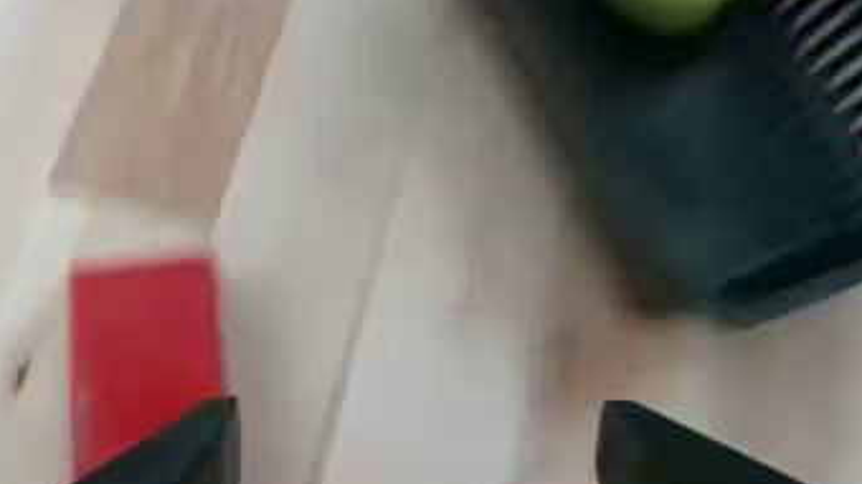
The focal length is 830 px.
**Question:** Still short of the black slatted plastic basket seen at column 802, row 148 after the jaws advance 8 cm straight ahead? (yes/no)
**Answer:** yes

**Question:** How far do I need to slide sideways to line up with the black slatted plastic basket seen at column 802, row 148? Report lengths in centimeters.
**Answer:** 12.0 cm right

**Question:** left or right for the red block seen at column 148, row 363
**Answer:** left

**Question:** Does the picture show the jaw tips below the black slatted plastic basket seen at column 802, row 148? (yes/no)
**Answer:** yes

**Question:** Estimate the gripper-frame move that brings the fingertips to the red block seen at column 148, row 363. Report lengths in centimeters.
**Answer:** 5.5 cm left, 2.5 cm down and 7.5 cm forward

